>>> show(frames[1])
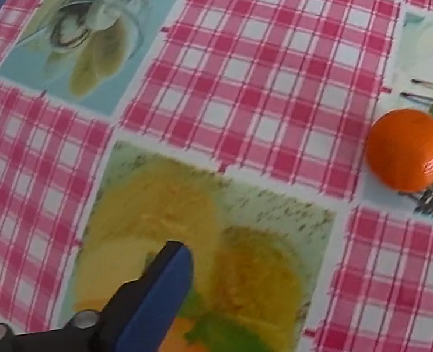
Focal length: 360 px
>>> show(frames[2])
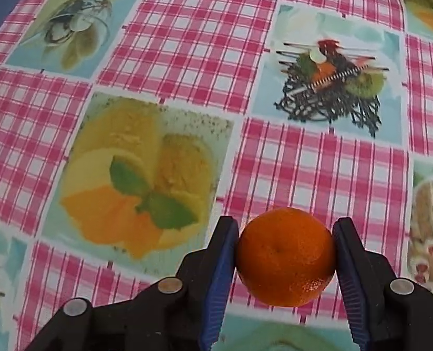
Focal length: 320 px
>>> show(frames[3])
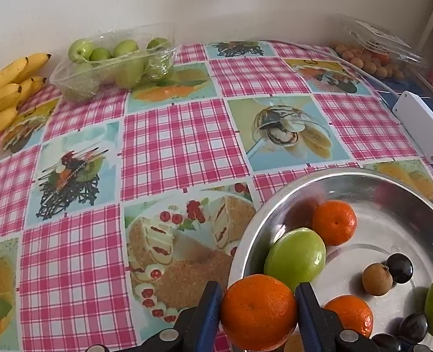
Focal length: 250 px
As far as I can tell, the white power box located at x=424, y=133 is 0.259 m from the camera.
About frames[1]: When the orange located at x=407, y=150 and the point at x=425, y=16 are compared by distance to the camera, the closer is the orange located at x=407, y=150.
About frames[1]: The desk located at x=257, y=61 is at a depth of 0.178 m.
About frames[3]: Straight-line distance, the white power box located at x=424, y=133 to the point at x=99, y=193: 0.410 m.
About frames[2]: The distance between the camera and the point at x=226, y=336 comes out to 0.177 m.
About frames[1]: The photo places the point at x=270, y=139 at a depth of 0.166 m.
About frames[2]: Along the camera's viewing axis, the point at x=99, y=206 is 0.207 m out.
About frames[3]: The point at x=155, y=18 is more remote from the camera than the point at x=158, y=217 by 0.164 m.
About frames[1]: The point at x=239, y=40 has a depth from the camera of 0.183 m.
